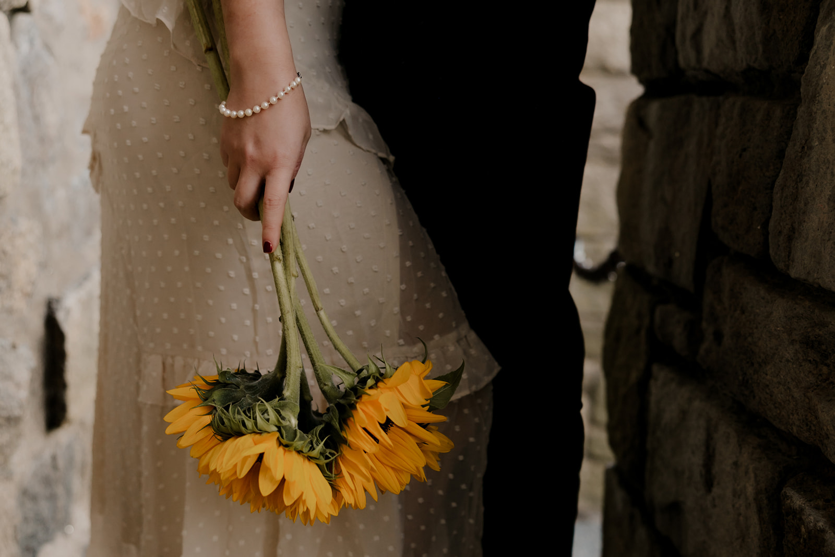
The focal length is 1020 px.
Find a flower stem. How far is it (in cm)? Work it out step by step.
Position in the image: (287, 308)
Edges: (286, 206), (294, 402)
Size in pixels = √((294 − 286)² + (402 − 206)²) = 196 px
True size ≈ 15.7 cm
Depth = focal length × true size / size in pixels = 1020 × 15.7 / 196 = 81.7 cm
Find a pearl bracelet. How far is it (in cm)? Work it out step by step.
Position in the image: (262, 104)
Edges: (224, 115), (300, 82)
Size in pixels = √((300 − 224)² + (115 − 82)²) = 83 px
True size ≈ 7.0 cm
Depth = focal length × true size / size in pixels = 1020 × 7.0 / 83 = 86.0 cm
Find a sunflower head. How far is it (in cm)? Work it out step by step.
Position in the image: (257, 448)
Edges: (171, 390), (338, 507)
Size in pixels = √((338 − 171)² + (507 − 390)²) = 204 px
True size ≈ 15.6 cm
Depth = focal length × true size / size in pixels = 1020 × 15.6 / 204 = 78.0 cm
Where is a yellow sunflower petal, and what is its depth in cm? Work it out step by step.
Position in the image: (271, 469)
Edges: (266, 494), (275, 443)
Size in pixels = √((275 − 266)² + (494 − 443)²) = 52 px
True size ≈ 3.9 cm
Depth = focal length × true size / size in pixels = 1020 × 3.9 / 52 = 76.5 cm
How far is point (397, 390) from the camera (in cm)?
80.9
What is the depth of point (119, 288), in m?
1.078
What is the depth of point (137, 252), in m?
1.029
